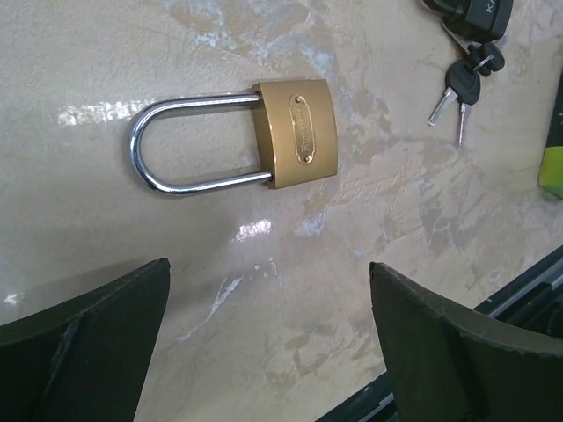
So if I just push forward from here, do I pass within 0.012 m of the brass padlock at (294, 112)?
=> No.
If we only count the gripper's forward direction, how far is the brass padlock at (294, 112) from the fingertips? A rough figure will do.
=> Approximately 8 cm.
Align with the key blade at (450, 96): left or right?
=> Right.
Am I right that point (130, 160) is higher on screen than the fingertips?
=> Yes.
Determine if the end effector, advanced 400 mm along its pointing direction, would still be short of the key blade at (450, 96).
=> No.
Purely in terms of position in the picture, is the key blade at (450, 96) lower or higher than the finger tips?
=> Higher.
